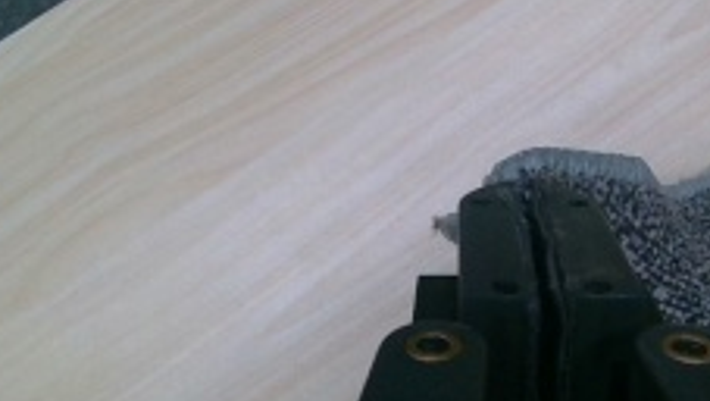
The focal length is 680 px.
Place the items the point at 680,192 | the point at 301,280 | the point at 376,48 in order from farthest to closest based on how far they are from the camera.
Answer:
1. the point at 376,48
2. the point at 301,280
3. the point at 680,192

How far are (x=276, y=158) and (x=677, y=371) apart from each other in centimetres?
21.2

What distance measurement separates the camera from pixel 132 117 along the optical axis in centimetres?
29.1

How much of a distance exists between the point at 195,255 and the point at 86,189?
57 mm

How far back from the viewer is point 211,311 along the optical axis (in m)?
0.254

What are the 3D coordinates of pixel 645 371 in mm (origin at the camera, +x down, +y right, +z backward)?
(18, 31, -69)

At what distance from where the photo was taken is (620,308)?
78mm

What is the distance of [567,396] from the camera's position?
0.080 metres

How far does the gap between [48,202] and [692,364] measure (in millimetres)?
271

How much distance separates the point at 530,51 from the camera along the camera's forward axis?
25.1 centimetres

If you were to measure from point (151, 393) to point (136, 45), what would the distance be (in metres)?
0.144

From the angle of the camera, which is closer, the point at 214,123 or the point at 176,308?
the point at 176,308

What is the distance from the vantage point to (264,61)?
283mm

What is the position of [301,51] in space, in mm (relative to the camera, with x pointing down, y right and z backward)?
(-59, -20, -279)

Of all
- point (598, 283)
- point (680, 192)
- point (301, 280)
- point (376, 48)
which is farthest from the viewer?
point (376, 48)

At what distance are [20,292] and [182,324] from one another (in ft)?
0.228

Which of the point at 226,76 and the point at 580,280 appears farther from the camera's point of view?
the point at 226,76

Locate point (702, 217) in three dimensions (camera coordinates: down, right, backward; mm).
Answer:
(6, 114, -209)

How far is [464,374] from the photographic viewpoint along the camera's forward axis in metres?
0.070

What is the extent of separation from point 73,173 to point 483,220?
226 millimetres

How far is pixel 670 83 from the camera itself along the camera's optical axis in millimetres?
232

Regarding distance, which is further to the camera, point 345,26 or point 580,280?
point 345,26

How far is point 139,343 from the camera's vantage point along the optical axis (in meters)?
0.258
